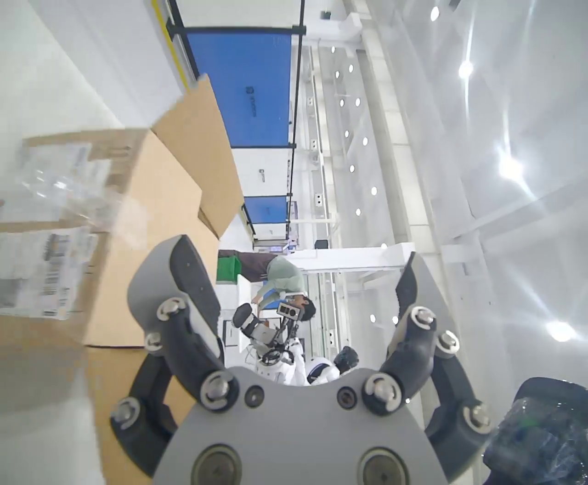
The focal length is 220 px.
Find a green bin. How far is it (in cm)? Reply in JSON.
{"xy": [229, 267], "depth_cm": 209.4}
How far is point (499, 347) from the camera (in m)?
3.707
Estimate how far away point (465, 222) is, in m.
4.862
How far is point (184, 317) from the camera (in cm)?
7.4
